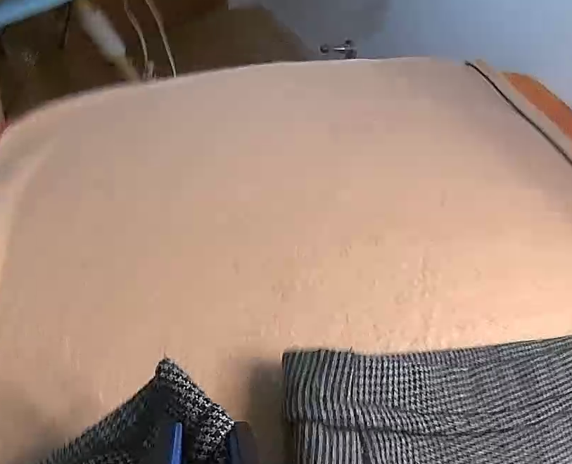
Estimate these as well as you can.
Looking through the camera, pixel x=547, y=170 is about 29.9 cm away.
Between pixel x=4, y=353 and the flat grey panel at x=509, y=449, the distance is 22.8 cm.
The distance from the camera to pixel x=223, y=366 comes out to 16.8 cm.
In the comparison between the flat grey panel at x=509, y=449 and the peach sheet at x=264, y=223, the closer to the camera is the flat grey panel.
In this image, the depth of pixel x=92, y=353 is roughly 16.6 cm.
